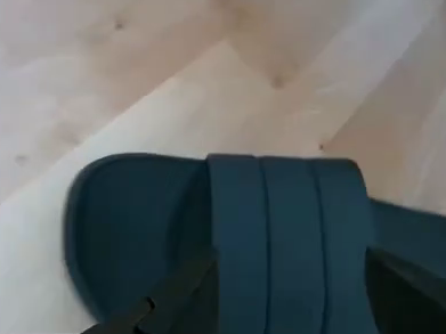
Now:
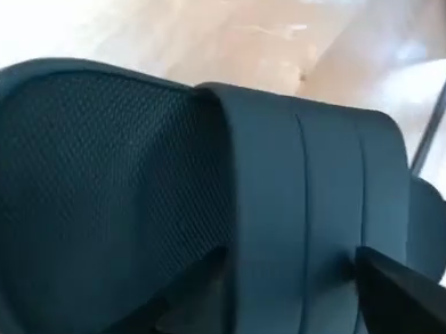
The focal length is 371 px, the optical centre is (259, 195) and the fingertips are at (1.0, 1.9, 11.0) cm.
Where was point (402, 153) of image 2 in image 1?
[361, 186]
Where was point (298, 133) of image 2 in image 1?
[261, 180]
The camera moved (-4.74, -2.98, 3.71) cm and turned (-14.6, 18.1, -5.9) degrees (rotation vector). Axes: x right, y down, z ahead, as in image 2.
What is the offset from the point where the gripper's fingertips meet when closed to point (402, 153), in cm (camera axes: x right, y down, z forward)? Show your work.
Match in image 1: (361, 186)
Lens distortion: small
With the camera's turn undone = (361, 186) rotated by (14.6, -18.1, 5.9) degrees = (248, 95)
Parallax in x = 248 - 402 = -154 px
Pixels from centre = 248 - 259 = -11 px
Depth = (focal length * move right - pixels from centre * move ahead) / parallax = (371 * (-4.74) - (-11) * 3.71) / (-154) = (-1758.54 - (-40.81)) / (-154) = -1717.73 / (-154) = 11.2 cm
Right of the camera = (x - centre x) * depth / focal length = (402 - 259) * 11.2 / 371 = 4.3 cm
Down from the camera = (y - centre y) * depth / focal length = (153 - 195) * 11.2 / 371 = -1.3 cm
Offset = (right, down, depth) - fingertips = (4.3, -1.3, 11.2) - (1.0, 1.9, 11.0) = (3.3, -3.2, 0.2) cm
If I closed now, would that point be between the fingertips? no
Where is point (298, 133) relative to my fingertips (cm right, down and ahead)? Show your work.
Match in image 1: (261, 180)
Lens distortion: small
With the camera's turn undone = (261, 180) rotated by (14.6, -18.1, 5.9) degrees = (144, 72)
Parallax in x = 144 - 298 = -154 px
Pixels from centre = 144 - 259 = -115 px
Depth = (focal length * move right - pixels from centre * move ahead) / parallax = (371 * (-4.74) - (-115) * 3.71) / (-154) = (-1758.54 - (-426.65)) / (-154) = -1331.89 / (-154) = 8.6 cm
Right of the camera = (x - centre x) * depth / focal length = (298 - 259) * 8.6 / 371 = 0.9 cm
Down from the camera = (y - centre y) * depth / focal length = (133 - 195) * 8.6 / 371 = -1.4 cm
Offset = (right, down, depth) - fingertips = (0.9, -1.4, 8.6) - (1.0, 1.9, 11.0) = (-0.1, -3.3, -2.4) cm
If I closed now, would that point be between the fingertips? no
